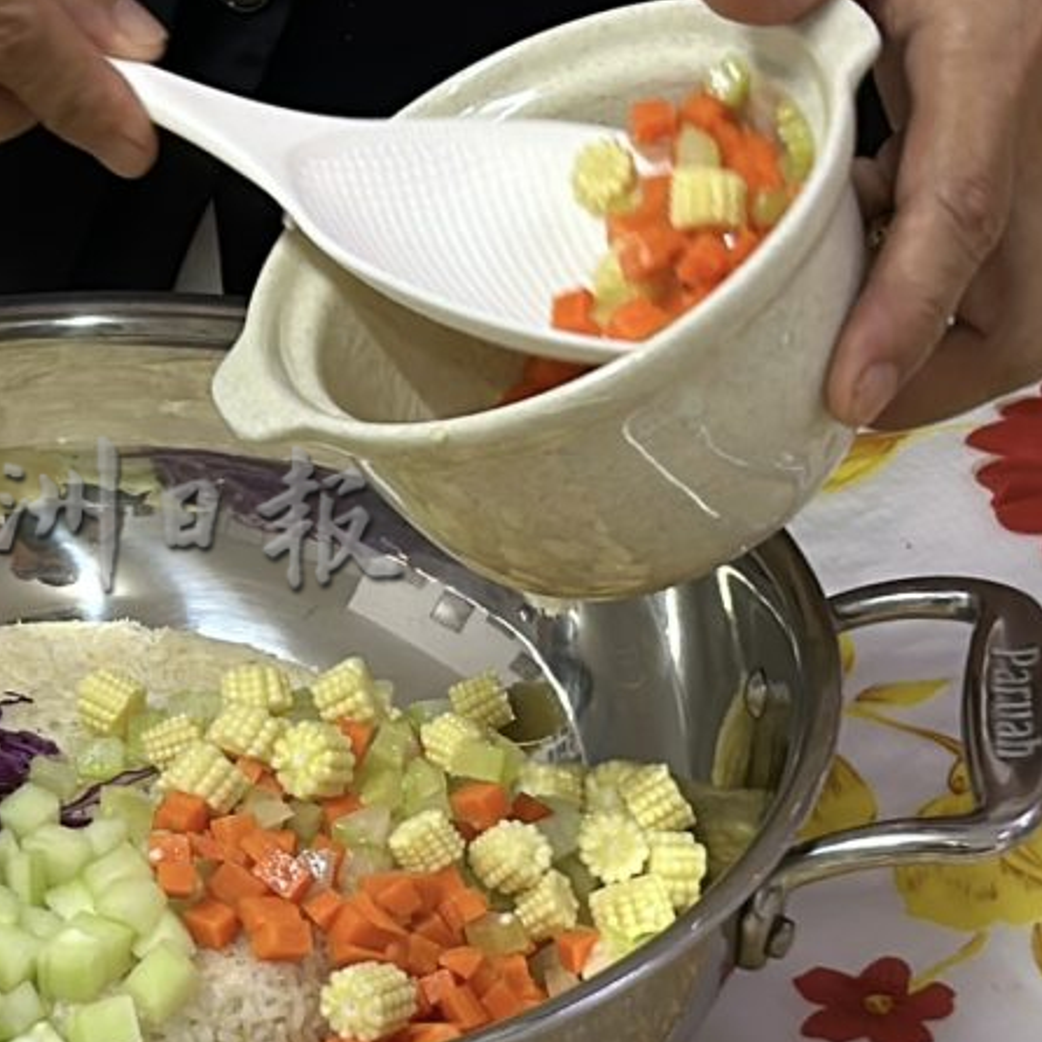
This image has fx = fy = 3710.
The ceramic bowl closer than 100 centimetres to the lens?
yep

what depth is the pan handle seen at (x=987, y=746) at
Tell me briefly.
Around 75.2 centimetres.

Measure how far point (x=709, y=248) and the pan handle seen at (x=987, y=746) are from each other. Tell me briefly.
12.6 centimetres

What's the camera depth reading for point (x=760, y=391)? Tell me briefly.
69.2 centimetres from the camera.

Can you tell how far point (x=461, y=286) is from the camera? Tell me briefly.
Roughly 73.6 centimetres from the viewpoint.

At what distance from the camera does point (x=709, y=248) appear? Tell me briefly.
Its depth is about 70.2 centimetres.

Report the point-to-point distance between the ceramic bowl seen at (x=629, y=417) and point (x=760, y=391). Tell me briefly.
Looks like 2.9 centimetres.

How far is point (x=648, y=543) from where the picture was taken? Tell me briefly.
It's 72.0 centimetres away.

